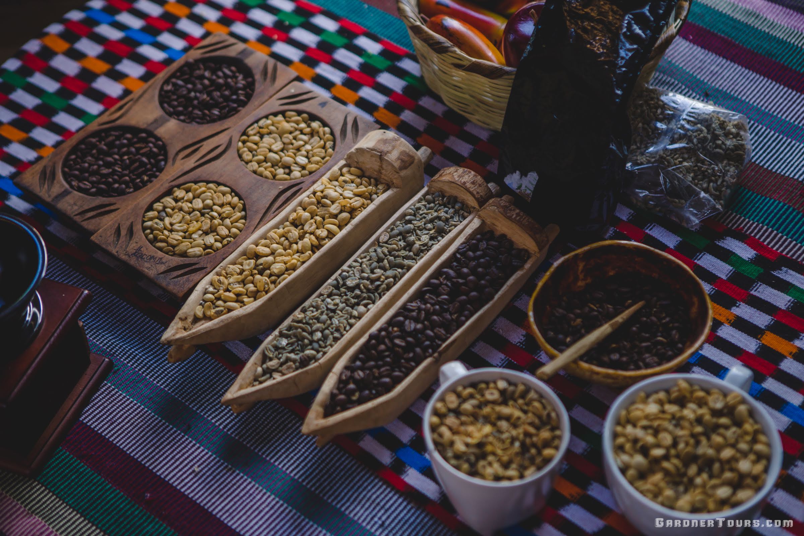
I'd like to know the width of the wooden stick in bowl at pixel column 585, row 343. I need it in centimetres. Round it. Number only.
1
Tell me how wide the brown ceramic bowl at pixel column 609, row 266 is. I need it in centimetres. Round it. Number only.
12
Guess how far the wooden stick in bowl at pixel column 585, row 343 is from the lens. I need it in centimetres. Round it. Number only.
63
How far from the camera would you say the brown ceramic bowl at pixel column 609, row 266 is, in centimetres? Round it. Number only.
68
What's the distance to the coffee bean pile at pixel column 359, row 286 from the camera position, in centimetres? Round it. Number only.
69
